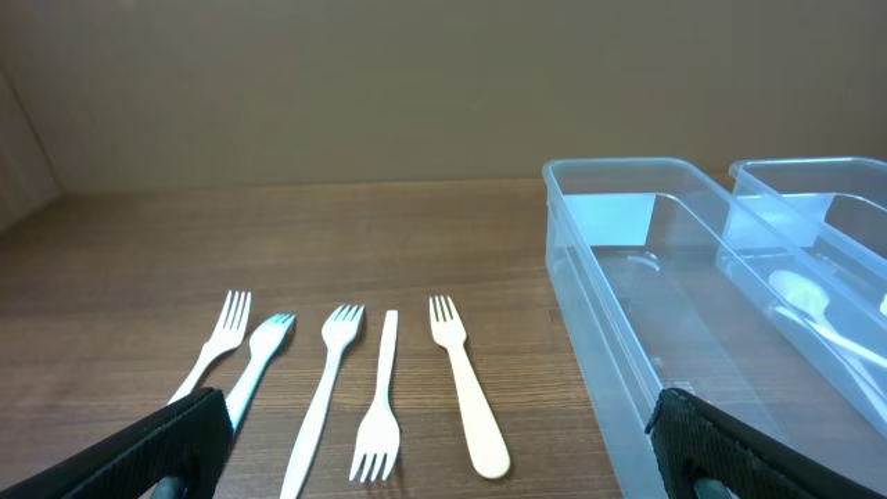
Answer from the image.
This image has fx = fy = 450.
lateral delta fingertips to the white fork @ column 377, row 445 Left: 1.6 in
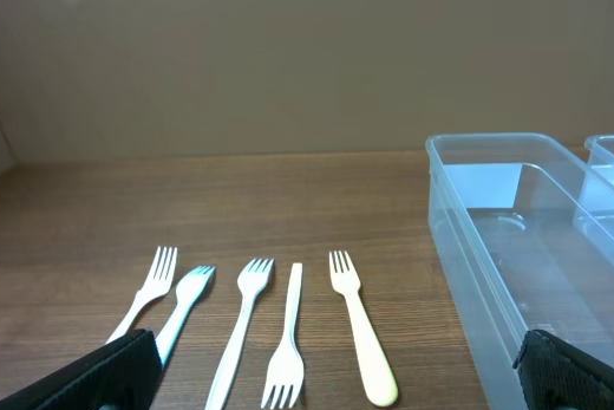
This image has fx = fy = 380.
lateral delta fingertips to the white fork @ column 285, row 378 Left: 1.6 in
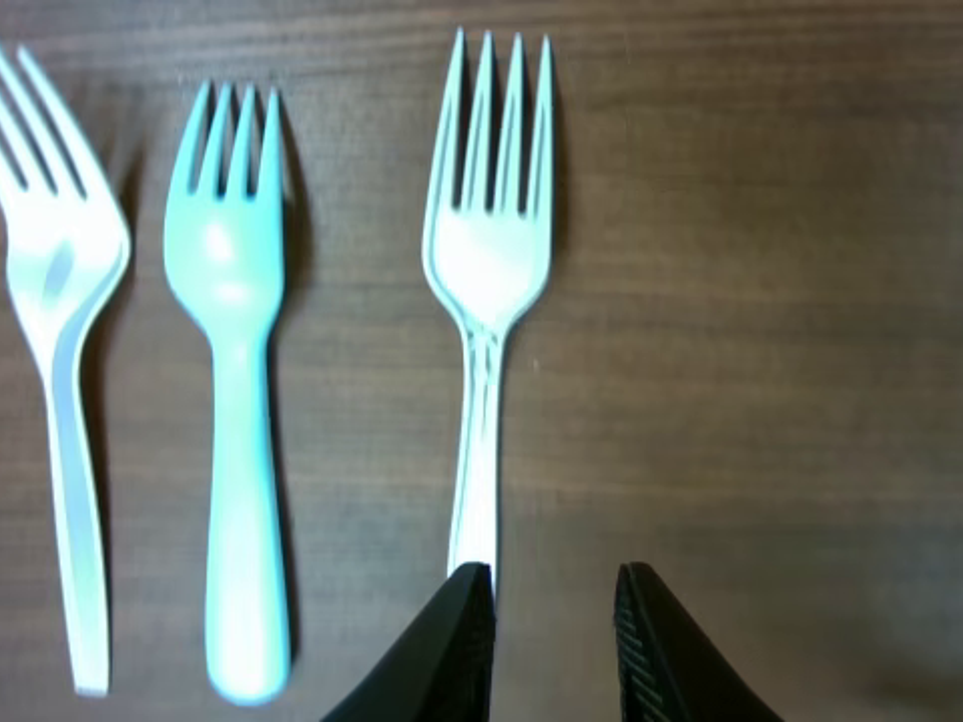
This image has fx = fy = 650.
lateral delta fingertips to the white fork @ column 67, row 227 Left: 4.4 in
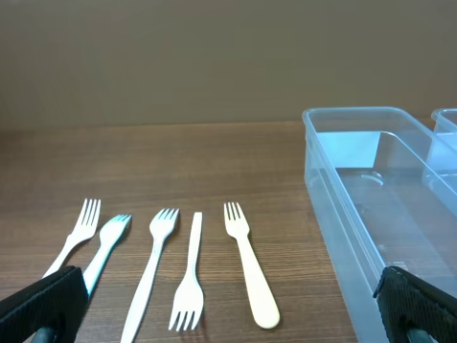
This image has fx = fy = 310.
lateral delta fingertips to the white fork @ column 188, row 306 Left: 1.6 in
